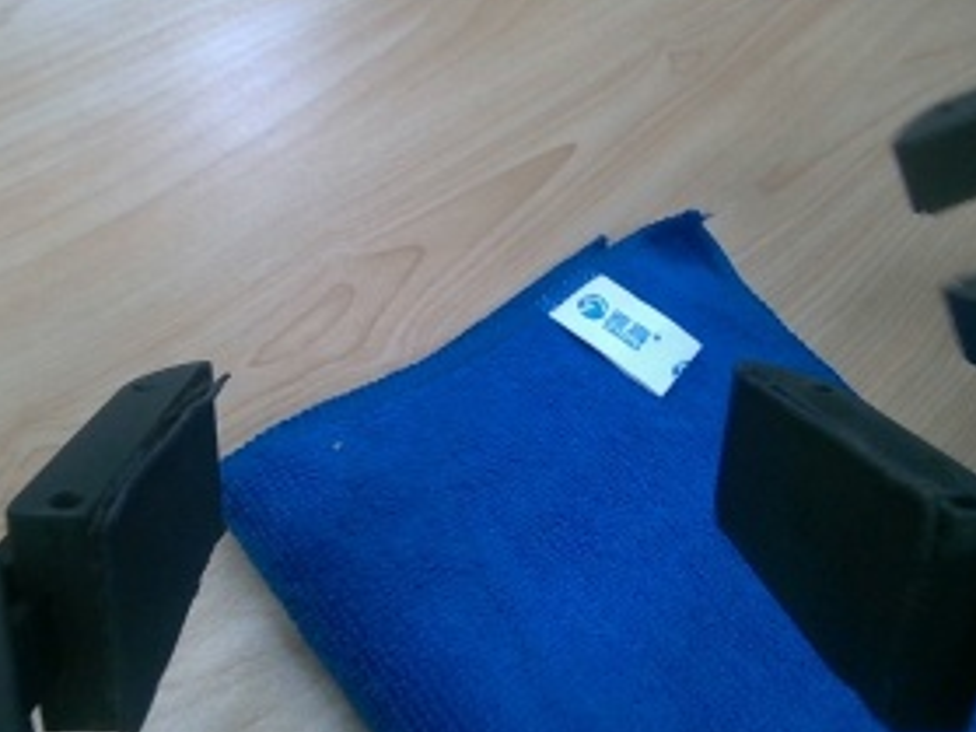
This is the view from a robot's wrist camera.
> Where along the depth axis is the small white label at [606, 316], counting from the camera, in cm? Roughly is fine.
About 20 centimetres
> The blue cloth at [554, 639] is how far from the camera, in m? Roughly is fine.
About 0.16 metres
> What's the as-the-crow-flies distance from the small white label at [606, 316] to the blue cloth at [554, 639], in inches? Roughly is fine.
About 3 inches
